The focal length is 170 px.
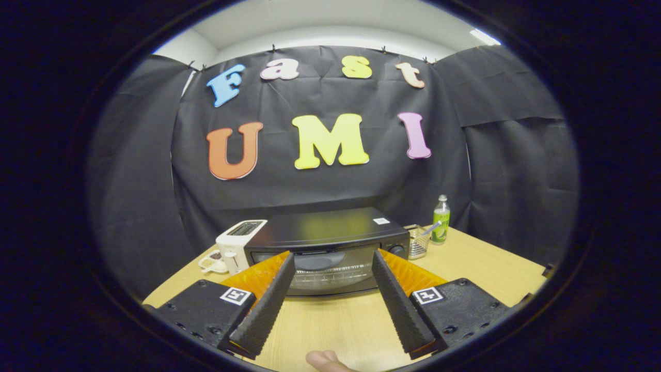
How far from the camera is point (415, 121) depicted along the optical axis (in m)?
0.821

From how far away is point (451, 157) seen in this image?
0.849 metres

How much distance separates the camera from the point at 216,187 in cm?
67.8

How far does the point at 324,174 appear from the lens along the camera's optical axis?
0.765m

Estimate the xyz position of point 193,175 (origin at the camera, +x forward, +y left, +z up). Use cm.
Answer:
(65.0, 73.5, 10.4)

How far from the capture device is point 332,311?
27.0 cm

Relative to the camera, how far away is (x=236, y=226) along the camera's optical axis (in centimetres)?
47.7

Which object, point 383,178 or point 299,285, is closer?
point 299,285

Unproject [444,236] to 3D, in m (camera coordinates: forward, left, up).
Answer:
(0.480, -0.380, -0.173)

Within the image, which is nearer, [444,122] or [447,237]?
[447,237]

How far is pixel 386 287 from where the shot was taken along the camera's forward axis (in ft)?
0.318

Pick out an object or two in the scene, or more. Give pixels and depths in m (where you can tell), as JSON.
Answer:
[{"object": "oven", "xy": [325, 248], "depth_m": 0.278}, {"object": "bench", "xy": [330, 325]}]

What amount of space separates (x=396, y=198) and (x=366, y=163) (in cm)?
24.7

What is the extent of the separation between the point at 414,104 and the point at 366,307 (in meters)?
1.174

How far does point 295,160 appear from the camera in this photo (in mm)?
749

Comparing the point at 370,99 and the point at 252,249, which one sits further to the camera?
the point at 370,99

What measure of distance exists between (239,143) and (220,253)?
610 millimetres

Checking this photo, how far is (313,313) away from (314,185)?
0.588m
